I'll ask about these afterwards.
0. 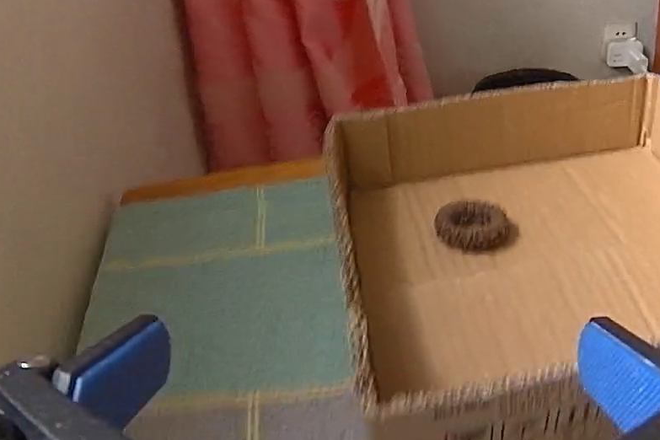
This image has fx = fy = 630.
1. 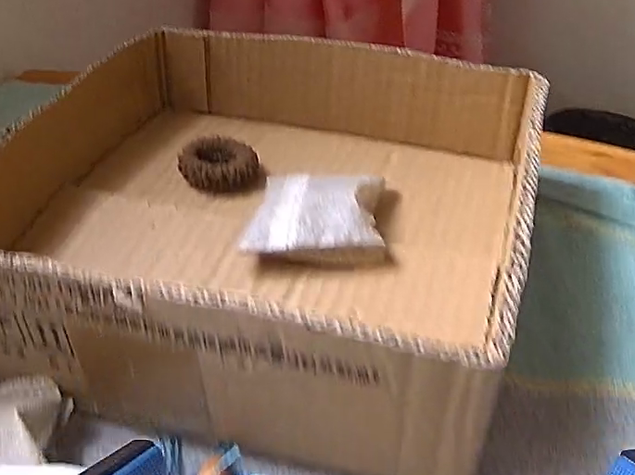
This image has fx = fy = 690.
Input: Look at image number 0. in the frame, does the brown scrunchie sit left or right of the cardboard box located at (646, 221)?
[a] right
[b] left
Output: b
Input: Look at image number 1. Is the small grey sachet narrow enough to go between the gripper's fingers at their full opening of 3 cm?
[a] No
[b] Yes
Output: a
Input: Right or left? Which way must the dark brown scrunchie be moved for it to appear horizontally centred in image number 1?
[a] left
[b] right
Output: b
